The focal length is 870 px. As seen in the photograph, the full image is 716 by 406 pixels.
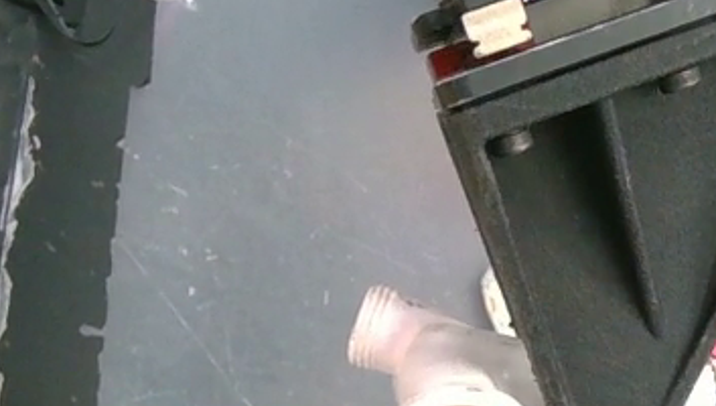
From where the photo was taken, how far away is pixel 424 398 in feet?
0.42

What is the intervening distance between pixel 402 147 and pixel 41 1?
0.954 feet

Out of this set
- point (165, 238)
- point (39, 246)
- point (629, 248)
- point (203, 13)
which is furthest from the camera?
point (203, 13)

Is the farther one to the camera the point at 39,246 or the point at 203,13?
the point at 203,13

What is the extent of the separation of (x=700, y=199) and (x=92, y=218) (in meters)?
0.35

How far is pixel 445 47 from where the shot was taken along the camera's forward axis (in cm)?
14.9

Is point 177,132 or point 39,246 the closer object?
point 39,246

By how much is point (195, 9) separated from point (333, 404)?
253mm

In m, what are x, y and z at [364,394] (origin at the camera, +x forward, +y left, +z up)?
(0.543, -0.005, -0.119)

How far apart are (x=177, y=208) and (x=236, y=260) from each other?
0.04 meters

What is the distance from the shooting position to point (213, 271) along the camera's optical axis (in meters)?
0.50

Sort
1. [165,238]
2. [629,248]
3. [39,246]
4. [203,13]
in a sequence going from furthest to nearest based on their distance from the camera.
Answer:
[203,13] > [165,238] > [39,246] > [629,248]

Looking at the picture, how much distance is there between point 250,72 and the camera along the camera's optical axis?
58.4 centimetres

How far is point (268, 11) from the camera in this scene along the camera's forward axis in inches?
24.53

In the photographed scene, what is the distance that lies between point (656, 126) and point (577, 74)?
0.02 meters

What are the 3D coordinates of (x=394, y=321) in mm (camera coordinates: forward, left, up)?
(195, -9, -27)

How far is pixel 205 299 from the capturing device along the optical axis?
0.48 meters

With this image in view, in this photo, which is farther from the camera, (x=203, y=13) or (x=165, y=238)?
(x=203, y=13)

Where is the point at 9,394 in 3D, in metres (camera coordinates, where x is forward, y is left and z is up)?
(0.384, 0.140, -0.080)

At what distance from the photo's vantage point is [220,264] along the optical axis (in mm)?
499

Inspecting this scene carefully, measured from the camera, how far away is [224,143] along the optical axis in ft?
1.77

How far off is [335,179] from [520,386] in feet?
1.49

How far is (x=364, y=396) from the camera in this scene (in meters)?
0.54
